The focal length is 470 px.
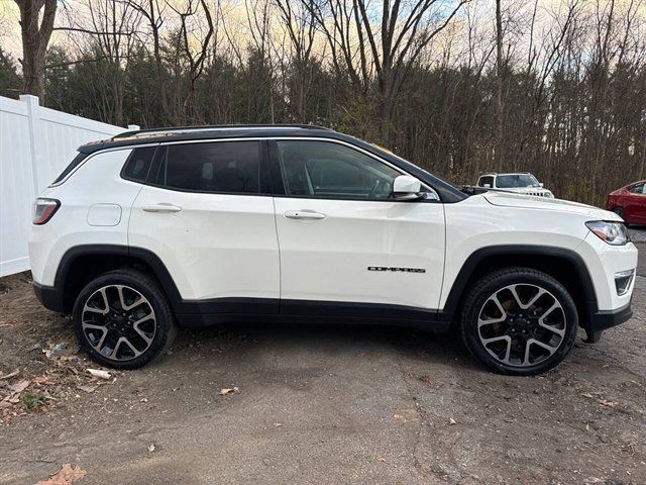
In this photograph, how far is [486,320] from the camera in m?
3.50

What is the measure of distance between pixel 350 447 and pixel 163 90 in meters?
18.9

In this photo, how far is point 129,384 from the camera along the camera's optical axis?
3510mm

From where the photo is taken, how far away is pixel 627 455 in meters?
2.60

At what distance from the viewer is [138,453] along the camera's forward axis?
2660 mm

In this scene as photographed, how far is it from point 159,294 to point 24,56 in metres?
9.09

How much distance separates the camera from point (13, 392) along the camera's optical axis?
336 centimetres

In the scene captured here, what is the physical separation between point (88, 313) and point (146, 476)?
5.56ft

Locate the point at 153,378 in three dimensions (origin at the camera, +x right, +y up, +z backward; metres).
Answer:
(-1.31, -1.05, -3.60)

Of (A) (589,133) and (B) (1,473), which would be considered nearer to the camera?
(B) (1,473)

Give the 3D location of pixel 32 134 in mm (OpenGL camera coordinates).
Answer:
(-3801, 1408, -6094)

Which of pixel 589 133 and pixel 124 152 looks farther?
pixel 589 133

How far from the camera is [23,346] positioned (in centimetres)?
403

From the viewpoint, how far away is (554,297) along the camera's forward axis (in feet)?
11.2

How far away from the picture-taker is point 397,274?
3.46 m

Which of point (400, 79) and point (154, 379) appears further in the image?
point (400, 79)

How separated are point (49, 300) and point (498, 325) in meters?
3.55

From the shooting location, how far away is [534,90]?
75.7 feet

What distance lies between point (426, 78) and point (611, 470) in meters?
23.9

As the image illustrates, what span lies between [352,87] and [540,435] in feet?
53.9

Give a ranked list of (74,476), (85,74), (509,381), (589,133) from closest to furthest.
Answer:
(74,476) < (509,381) < (589,133) < (85,74)

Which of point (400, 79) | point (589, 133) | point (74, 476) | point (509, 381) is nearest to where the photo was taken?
point (74, 476)

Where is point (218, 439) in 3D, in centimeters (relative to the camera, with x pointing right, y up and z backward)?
(-62, -117, -278)
